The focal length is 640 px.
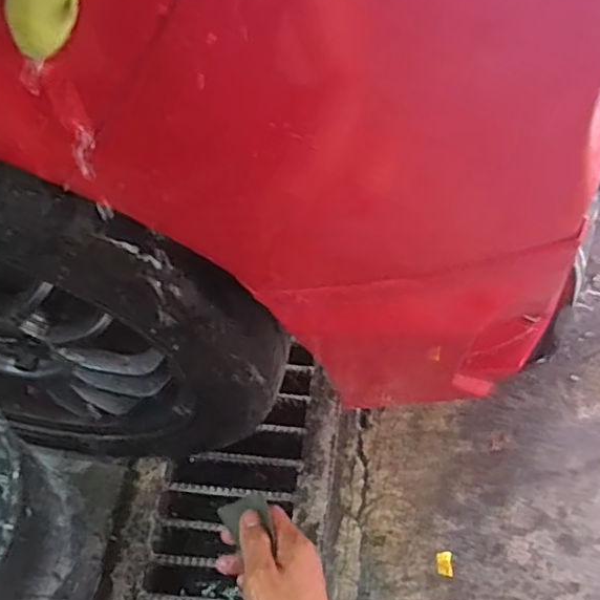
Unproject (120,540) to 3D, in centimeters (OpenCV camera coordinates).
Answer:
(-24.8, 33.8, 85.6)

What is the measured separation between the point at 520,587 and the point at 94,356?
589mm

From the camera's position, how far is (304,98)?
0.647 meters

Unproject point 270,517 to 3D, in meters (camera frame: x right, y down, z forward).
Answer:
(-0.023, 0.181, 0.503)

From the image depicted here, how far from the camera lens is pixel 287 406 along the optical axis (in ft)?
3.155

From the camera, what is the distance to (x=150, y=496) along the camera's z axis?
0.891 m

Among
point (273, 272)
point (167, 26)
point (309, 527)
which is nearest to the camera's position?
point (167, 26)

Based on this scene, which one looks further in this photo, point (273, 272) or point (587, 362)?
point (587, 362)

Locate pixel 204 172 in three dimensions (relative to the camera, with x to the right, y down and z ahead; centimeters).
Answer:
(-8.5, -11.1, 61.1)

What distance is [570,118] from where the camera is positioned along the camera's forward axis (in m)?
0.600

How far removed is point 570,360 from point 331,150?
1.698 feet

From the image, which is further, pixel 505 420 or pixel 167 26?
pixel 505 420

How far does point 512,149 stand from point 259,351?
301 mm

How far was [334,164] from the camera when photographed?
25.13 inches

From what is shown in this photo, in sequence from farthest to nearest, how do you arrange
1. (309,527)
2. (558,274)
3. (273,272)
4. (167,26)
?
(309,527), (273,272), (558,274), (167,26)

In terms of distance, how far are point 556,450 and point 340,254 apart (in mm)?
459

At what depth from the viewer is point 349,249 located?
0.624 meters

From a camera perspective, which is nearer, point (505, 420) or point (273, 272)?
point (273, 272)

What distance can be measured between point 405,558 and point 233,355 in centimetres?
41.6

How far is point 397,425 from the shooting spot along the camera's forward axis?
915 millimetres

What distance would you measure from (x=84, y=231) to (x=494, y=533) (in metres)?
0.640

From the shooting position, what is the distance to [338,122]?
0.645m

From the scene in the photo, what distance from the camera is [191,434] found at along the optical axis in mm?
811
